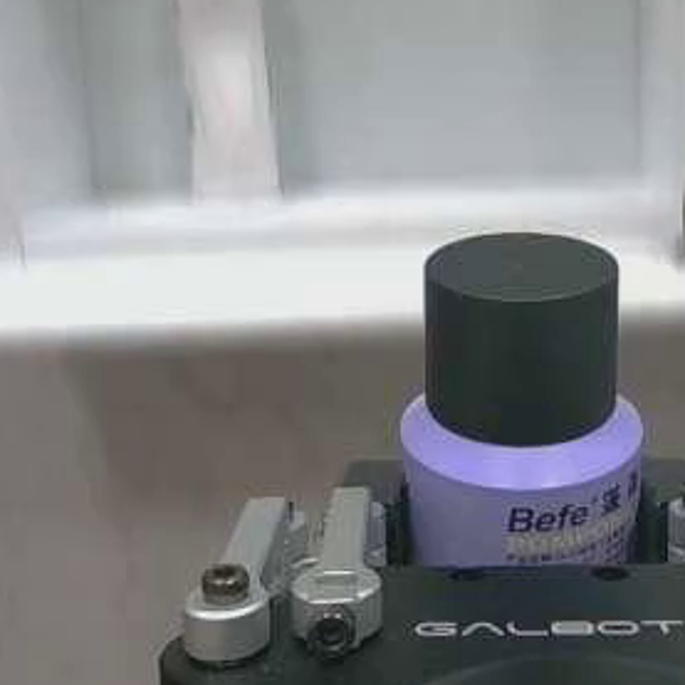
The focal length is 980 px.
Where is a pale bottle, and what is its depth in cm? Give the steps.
Location: (221, 23)
Edges: (177, 25), (260, 16)
Size in pixels = √((260 - 177)² + (25 - 16)²) = 83 px
Actual size ≈ 3.5 cm
Depth = focal length × actual size / size in pixels = 980 × 3.5 / 83 = 41.3 cm
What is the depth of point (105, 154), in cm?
46.3
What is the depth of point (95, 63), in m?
0.46
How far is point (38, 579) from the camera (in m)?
0.52
